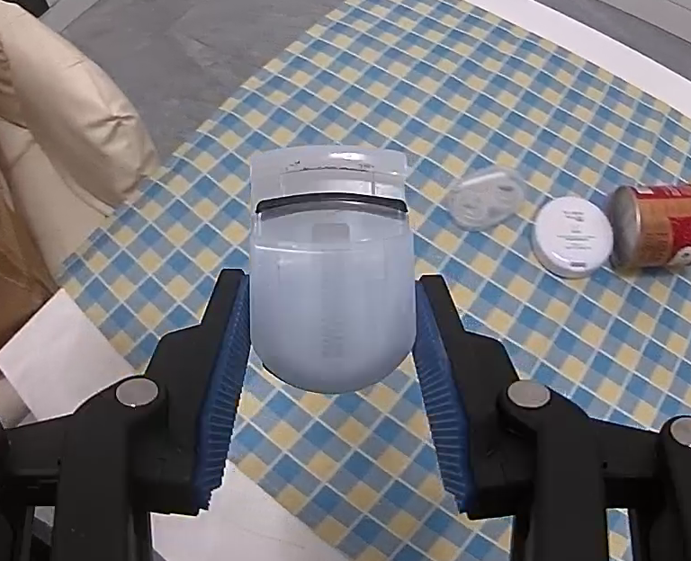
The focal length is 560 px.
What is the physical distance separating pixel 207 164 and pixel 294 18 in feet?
2.82

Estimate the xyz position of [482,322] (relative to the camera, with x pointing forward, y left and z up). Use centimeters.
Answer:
(34.8, -8.7, -2.9)

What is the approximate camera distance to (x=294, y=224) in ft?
0.39

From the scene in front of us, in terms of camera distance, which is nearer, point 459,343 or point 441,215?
point 459,343

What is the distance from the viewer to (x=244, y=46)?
3.551 feet

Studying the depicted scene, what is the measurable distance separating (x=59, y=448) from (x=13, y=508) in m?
0.01

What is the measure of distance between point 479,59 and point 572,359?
261 mm

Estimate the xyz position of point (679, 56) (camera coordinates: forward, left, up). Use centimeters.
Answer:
(103.1, -78.3, 46.6)

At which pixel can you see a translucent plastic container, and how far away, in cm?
[328,277], 11.7 cm

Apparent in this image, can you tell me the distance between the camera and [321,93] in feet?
1.40

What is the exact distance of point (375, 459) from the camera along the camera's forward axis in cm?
31.7

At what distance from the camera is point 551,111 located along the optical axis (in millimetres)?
411

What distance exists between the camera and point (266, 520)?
12.00 inches

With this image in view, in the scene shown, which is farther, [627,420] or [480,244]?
[480,244]

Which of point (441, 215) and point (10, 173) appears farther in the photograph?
point (10, 173)

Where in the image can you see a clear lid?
(486, 202)

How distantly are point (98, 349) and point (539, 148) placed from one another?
1.144 ft

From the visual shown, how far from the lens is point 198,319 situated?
1.164 feet

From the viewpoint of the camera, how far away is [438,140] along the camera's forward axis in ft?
1.32
